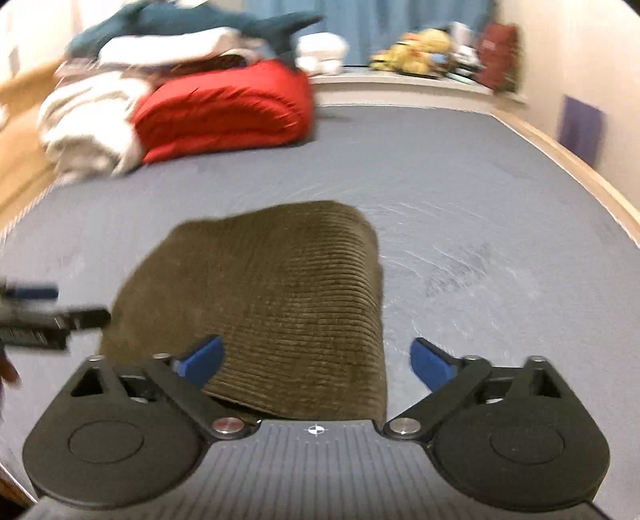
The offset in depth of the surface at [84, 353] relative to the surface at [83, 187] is -54.4 cm.
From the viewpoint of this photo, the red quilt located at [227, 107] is 74.3 cm away.
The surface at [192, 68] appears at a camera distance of 76.2 cm.
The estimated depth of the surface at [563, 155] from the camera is 68.6 cm.
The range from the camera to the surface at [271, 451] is 5.0 cm.
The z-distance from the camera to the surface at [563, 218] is 50.5 cm.
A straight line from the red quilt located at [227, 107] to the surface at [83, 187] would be 70.2 cm long.
